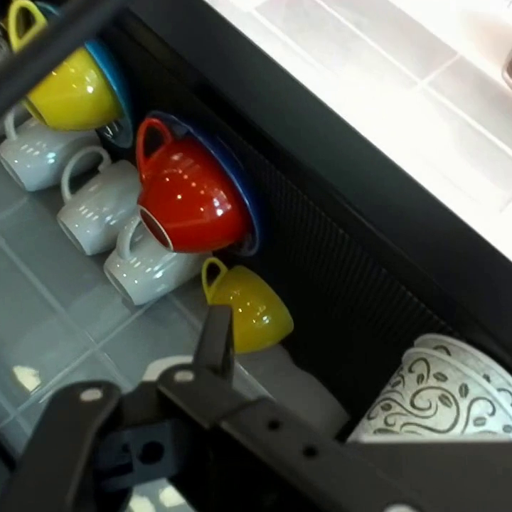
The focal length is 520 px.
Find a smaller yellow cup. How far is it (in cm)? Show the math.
Pixel: (252, 313)
Edges: (220, 259), (271, 346)
Span in pixels = √((271 − 220)² + (346 − 259)²) = 101 px
Real span ≈ 10.5 cm
Distance from the camera = focal length × real span / span in pixels = 520 × 10.5 / 101 = 54.1 cm
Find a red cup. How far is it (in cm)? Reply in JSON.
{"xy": [195, 195], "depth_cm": 37.5}
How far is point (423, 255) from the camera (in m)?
0.303
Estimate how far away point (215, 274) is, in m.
0.563
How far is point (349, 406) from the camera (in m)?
0.566
